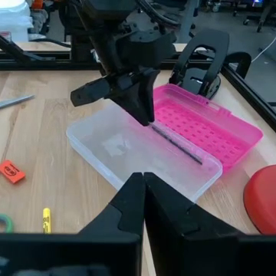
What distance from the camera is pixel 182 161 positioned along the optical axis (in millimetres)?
396

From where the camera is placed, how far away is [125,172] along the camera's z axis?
1.215 feet

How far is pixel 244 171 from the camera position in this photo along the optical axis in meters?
0.404

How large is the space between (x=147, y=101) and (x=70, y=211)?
0.635 ft

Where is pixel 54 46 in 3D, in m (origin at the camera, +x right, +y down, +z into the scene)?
(-0.233, -0.254, 0.669)

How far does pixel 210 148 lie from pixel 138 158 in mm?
129

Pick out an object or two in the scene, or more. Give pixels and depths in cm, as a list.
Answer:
- pen (178, 145): 39.4 cm

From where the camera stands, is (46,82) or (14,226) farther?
(46,82)

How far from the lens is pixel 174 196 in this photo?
0.264 ft

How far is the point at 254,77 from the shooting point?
2598mm

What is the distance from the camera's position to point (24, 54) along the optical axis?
21.95 inches

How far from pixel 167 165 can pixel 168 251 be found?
12.68 inches

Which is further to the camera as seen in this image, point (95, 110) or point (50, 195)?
point (95, 110)

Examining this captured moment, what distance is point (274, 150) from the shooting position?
448mm

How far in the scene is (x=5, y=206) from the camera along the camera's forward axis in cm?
30.5

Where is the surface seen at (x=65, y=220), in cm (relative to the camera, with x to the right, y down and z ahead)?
(-9.1, 10.3, 30.2)

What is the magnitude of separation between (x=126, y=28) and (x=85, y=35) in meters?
0.273
